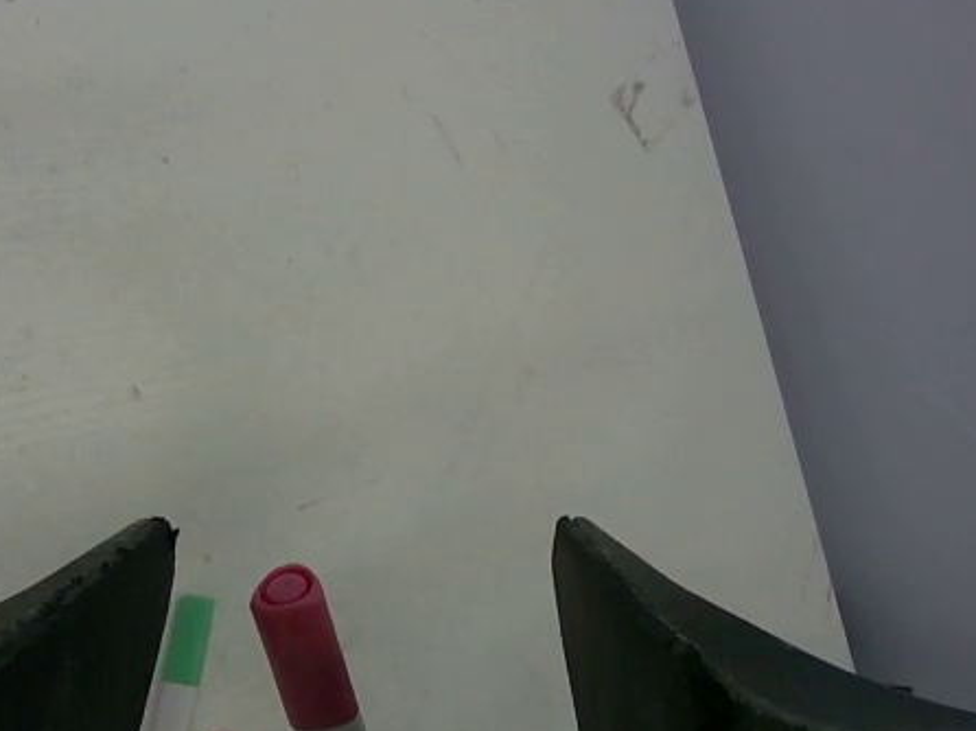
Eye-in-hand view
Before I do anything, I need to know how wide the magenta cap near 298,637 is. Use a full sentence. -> The magenta cap near 298,637 is approximately 1.2cm in width.
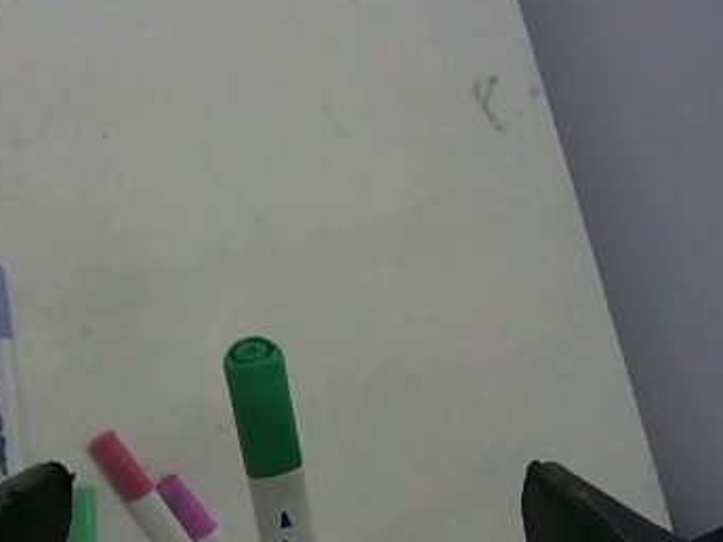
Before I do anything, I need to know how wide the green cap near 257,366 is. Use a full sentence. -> The green cap near 257,366 is approximately 1.2cm in width.
